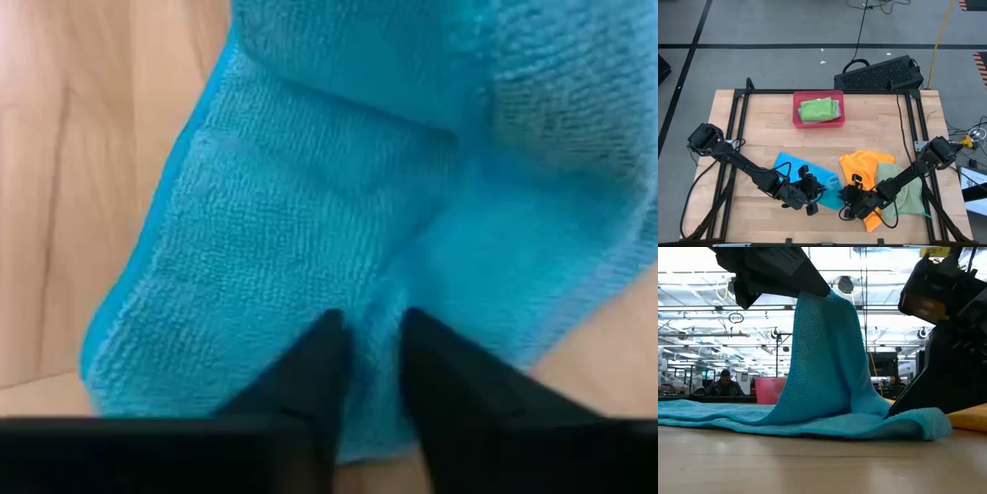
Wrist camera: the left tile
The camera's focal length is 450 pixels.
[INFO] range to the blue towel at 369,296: 11.0 cm
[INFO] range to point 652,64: 8.9 cm
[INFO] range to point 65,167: 14.3 cm
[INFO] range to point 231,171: 13.0 cm
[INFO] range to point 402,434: 9.6 cm
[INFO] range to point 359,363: 9.9 cm
